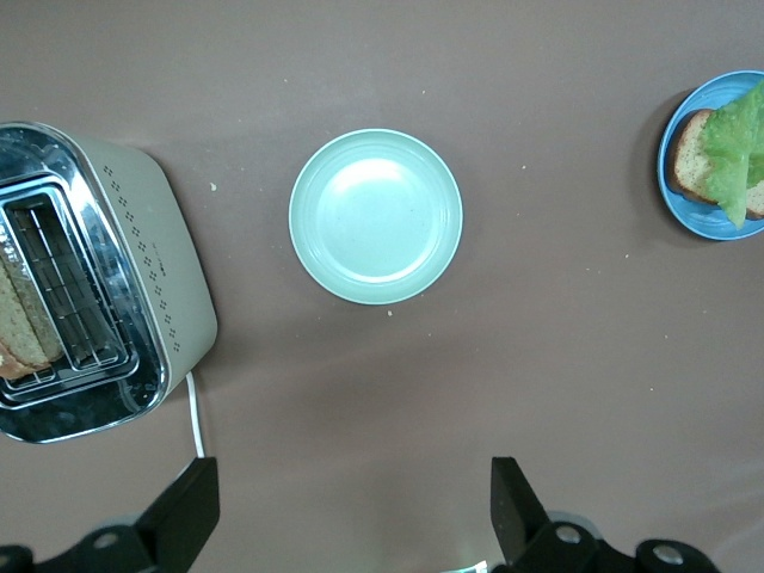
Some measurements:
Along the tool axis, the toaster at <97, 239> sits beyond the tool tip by 19.7cm.
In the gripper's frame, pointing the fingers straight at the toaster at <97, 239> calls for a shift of 21.2cm to the left and 8.5cm up.
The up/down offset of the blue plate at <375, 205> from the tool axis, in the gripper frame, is 12.8cm up.
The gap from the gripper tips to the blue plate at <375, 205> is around 40.9cm.
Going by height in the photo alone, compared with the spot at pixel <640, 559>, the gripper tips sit higher.
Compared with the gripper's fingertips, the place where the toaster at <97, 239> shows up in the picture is higher.
